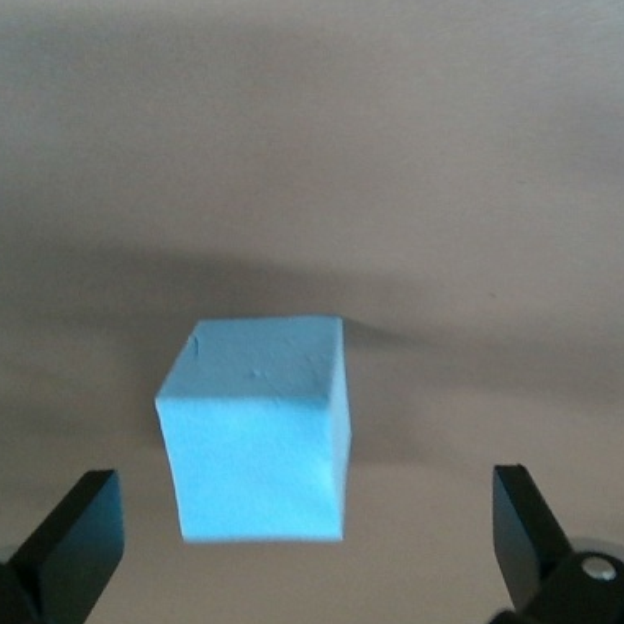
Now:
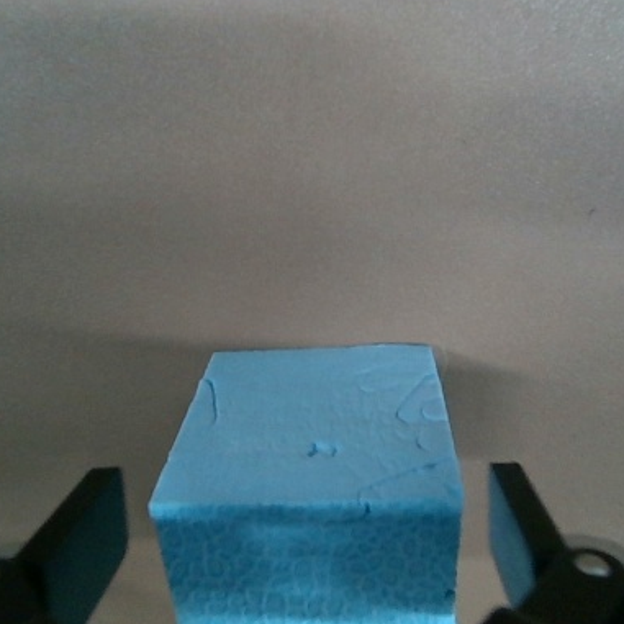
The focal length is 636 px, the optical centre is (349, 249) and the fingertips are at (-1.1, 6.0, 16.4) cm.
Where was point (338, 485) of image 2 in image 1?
[262, 392]
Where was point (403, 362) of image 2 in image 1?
[318, 326]
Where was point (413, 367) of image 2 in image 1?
[324, 329]
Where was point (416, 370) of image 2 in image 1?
[325, 331]
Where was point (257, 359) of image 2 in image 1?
[227, 324]
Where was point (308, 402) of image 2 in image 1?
[254, 349]
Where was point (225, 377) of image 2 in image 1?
[205, 335]
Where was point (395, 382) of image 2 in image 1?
[310, 338]
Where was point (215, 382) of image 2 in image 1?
[198, 338]
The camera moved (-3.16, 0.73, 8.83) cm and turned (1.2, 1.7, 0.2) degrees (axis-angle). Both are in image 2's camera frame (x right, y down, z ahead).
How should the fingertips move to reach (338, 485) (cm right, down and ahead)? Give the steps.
In image 1: (262, 392)
Lens distortion: small
Without the rotation = (262, 392) rotated by (-1.2, -1.7, -0.2) degrees = (243, 407)
Parallax in x = 243 - 338 = -95 px
Pixels from centre = 243 - 349 = -106 px
Depth = (focal length * move right - pixels from centre * move ahead) / parallax = (636 * (-3.16) - (-106) * 8.83) / (-95) = (-2009.76 - (-935.98)) / (-95) = -1073.78 / (-95) = 11.3 cm
Right of the camera = (x - centre x) * depth / focal length = (338 - 349) * 11.3 / 636 = -0.2 cm
Down from the camera = (y - centre y) * depth / focal length = (485 - 249) * 11.3 / 636 = 4.2 cm
Offset = (right, down, depth) - fingertips = (-0.2, 4.2, 11.3) - (-1.1, 6.0, 16.4) = (0.9, -1.8, -5.1) cm
Would the fingertips close on that exact spot? no
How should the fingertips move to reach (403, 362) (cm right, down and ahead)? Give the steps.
In image 1: (318, 326)
Lens distortion: small
Without the rotation = (318, 326) rotated by (-1.2, -1.7, -0.2) degrees = (299, 340)
Parallax in x = 299 - 403 = -104 px
Pixels from centre = 299 - 349 = -50 px
Depth = (focal length * move right - pixels from centre * move ahead) / parallax = (636 * (-3.16) - (-50) * 8.83) / (-104) = (-2009.76 - (-441.5)) / (-104) = -1568.26 / (-104) = 15.1 cm
Right of the camera = (x - centre x) * depth / focal length = (403 - 349) * 15.1 / 636 = 1.3 cm
Down from the camera = (y - centre y) * depth / focal length = (362 - 249) * 15.1 / 636 = 2.7 cm
Offset = (right, down, depth) - fingertips = (1.3, 2.7, 15.1) - (-1.1, 6.0, 16.4) = (2.4, -3.3, -1.3) cm
Would the fingertips close on that exact spot? no
